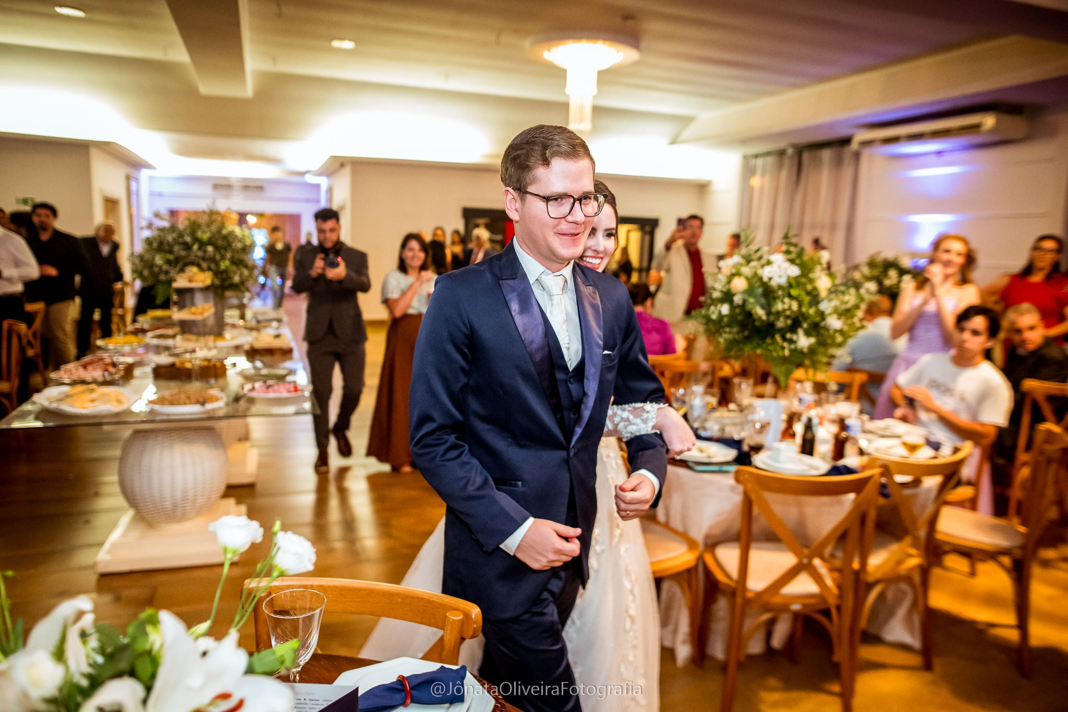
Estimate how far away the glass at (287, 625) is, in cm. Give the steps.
Edge pixels: (311, 589), (292, 681)
Actual span ~ 14.5 cm
Span in pixels = sqrt((311 - 292)**2 + (681 - 589)**2) = 94 px
Focal length ~ 710 px
Depth = focal length * actual span / span in pixels = 710 * 14.5 / 94 = 109.5 cm
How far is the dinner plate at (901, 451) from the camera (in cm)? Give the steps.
Edge pixels: (867, 447), (936, 451)
Actual span ~ 28.8 cm
Span in pixels = sqrt((936 - 867)**2 + (451 - 447)**2) = 69 px
Depth = focal length * actual span / span in pixels = 710 * 28.8 / 69 = 296.3 cm
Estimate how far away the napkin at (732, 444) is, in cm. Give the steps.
Edge pixels: (714, 437), (748, 465)
Actual span ~ 17.8 cm
Span in pixels = sqrt((748 - 714)**2 + (465 - 437)**2) = 44 px
Depth = focal length * actual span / span in pixels = 710 * 17.8 / 44 = 287.2 cm
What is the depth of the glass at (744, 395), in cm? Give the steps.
Edge pixels: (743, 376), (743, 409)
Actual span ~ 16.9 cm
Span in pixels = 409 - 376 = 33 px
Depth = focal length * actual span / span in pixels = 710 * 16.9 / 33 = 363.6 cm
